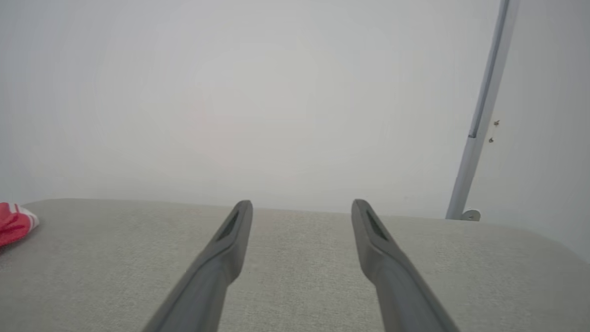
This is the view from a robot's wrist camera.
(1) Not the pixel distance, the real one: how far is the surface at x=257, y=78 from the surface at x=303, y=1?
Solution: ~15.7 centimeters.
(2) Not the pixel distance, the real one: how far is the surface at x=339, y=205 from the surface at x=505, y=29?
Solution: ~45.7 centimeters.
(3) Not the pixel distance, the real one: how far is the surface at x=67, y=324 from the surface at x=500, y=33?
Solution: ~75.4 centimeters.
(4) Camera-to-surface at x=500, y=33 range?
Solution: ~42.3 centimeters.
